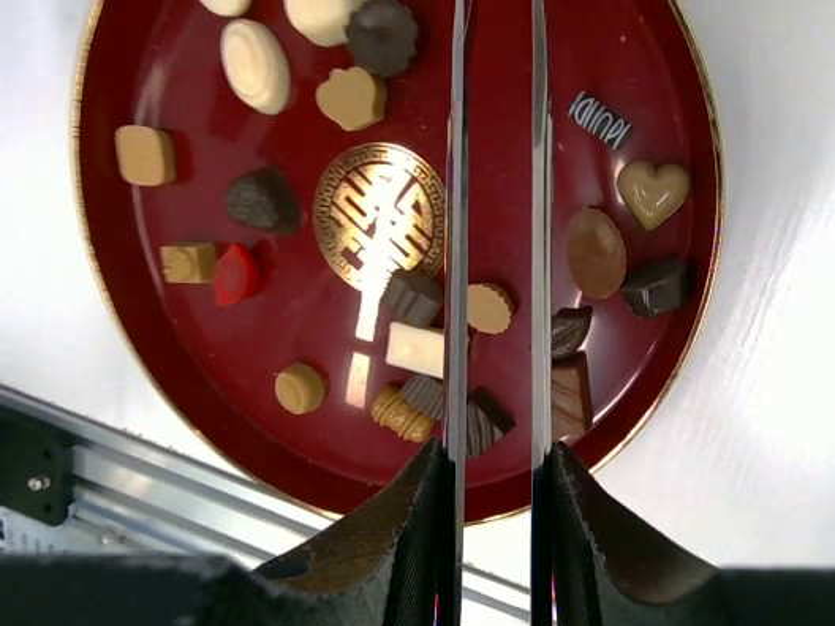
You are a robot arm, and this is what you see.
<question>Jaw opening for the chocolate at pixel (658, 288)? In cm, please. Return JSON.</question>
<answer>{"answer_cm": 2.7}</answer>
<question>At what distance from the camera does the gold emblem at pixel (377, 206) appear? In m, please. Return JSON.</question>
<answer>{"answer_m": 0.287}</answer>
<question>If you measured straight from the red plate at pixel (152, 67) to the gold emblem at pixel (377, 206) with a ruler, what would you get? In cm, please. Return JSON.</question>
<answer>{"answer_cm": 12.8}</answer>
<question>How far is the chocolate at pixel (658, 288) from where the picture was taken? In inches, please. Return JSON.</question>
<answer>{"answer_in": 9.7}</answer>
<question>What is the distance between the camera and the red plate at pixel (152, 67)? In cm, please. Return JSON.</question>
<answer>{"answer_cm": 29.1}</answer>
